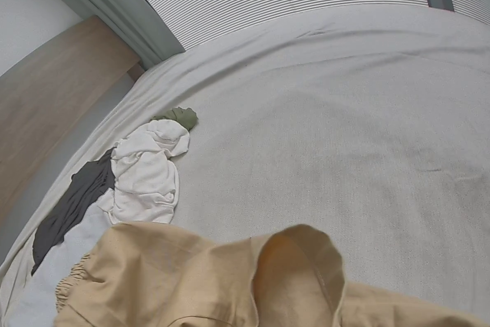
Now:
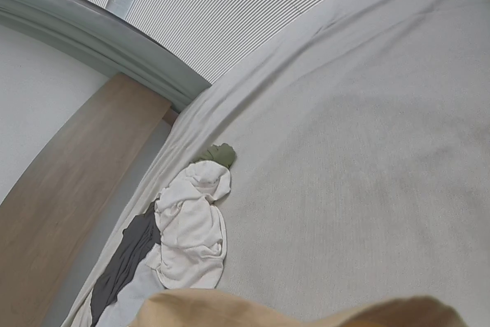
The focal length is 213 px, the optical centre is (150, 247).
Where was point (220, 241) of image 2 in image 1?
[173, 191]
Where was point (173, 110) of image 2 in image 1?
[141, 66]
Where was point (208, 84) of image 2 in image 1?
[182, 50]
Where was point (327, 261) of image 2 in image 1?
[263, 216]
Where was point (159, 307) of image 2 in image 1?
[121, 235]
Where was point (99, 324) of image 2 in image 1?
[44, 264]
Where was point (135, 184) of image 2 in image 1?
[87, 132]
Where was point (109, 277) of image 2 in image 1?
[56, 218]
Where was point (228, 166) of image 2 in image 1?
[189, 129]
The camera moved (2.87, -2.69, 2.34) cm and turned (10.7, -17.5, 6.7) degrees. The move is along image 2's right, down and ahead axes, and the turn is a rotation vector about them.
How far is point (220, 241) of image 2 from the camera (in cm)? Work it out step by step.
Same point in image 1: (173, 191)
Lens distortion: small
With the camera's turn undone = (173, 191) rotated by (-10.7, 17.5, -6.7) degrees = (236, 223)
Parallax in y = 223 − 241 = -18 px
Pixels from centre = 223 − 247 = -24 px
Depth = (focal length × move down − pixels from centre × move ahead) ÷ parallax = (213 × (-2.69) − (-24) × 2.34) ÷ (-18) = (-572.97 − (-56.16)) ÷ (-18) = -516.81 ÷ (-18) = 28.7 cm
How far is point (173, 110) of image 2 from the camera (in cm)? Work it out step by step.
Same point in image 1: (141, 66)
Lens distortion: too large to triangulate
Depth by eye ≈ 120.2 cm
